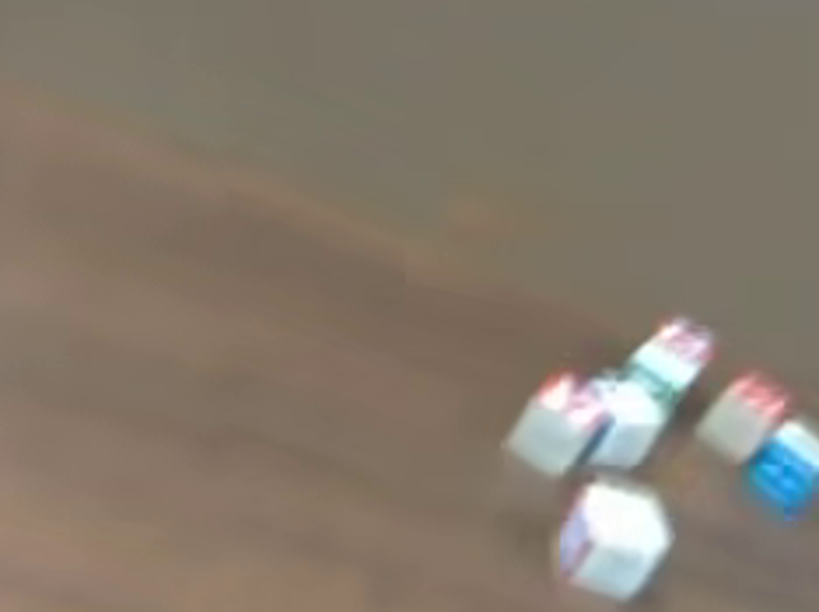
- Can I get the width of the small pale wooden cube at (614, 536)? In cm, please. Tell me briefly.
- 3.9 centimetres or so.
- From this vantage point, how far off is the small pale wooden cube at (614, 536)? In cm, please. Tell me briefly.
- 44.1 centimetres from the camera.
